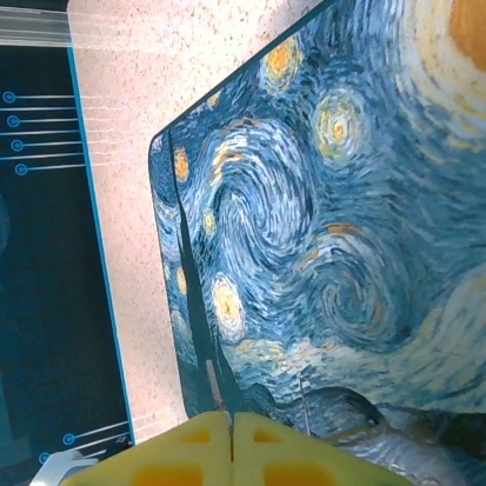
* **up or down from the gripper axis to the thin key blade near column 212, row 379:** down
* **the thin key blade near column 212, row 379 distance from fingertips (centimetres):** 8
